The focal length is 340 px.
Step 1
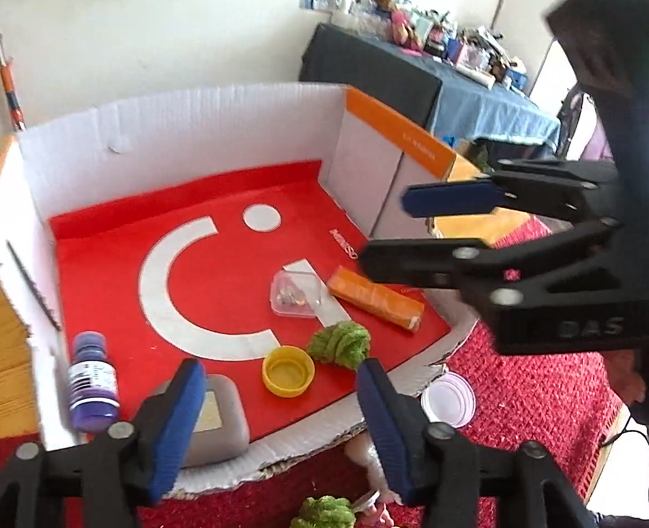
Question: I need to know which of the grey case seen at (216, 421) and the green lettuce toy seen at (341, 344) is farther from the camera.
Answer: The green lettuce toy.

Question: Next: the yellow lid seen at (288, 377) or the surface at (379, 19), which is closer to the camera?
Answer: The yellow lid seen at (288, 377).

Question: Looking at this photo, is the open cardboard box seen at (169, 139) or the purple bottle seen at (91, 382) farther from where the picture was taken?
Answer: The open cardboard box.

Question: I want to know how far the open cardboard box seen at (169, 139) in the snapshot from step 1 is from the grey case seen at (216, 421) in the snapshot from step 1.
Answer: 8.1 inches.

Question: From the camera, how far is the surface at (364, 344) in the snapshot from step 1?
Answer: 7.9 inches.

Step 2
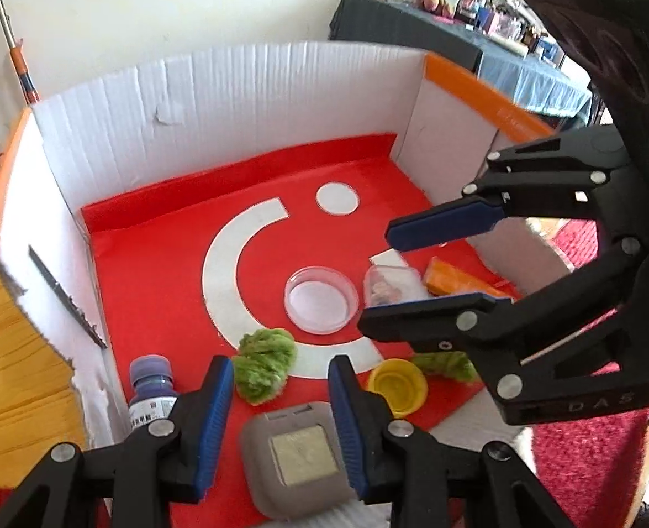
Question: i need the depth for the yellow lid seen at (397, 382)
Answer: 6.6 inches.

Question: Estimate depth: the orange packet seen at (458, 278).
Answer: 8.6 inches.

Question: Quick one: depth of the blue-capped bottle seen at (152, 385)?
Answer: 5.1 inches.

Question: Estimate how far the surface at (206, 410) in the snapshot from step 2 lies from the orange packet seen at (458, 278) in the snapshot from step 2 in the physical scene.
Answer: 7.3 inches.

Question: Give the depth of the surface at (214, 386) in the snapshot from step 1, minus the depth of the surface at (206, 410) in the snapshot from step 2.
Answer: 3.2 inches.

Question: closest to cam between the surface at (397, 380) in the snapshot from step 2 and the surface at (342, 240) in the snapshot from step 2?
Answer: The surface at (397, 380) in the snapshot from step 2.

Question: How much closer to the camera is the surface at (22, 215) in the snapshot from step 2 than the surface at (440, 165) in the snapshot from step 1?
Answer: 5.6 inches.

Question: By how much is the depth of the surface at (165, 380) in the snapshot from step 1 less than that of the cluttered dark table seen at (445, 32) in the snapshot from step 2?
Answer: 24.2 inches.

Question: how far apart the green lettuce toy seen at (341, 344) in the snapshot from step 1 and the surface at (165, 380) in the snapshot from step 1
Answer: 4.3 inches.

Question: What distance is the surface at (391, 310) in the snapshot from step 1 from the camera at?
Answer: 9.6 inches.

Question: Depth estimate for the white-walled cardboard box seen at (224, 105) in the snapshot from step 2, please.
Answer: 7.4 inches.

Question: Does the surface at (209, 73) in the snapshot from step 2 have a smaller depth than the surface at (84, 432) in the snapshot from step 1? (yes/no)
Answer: No.

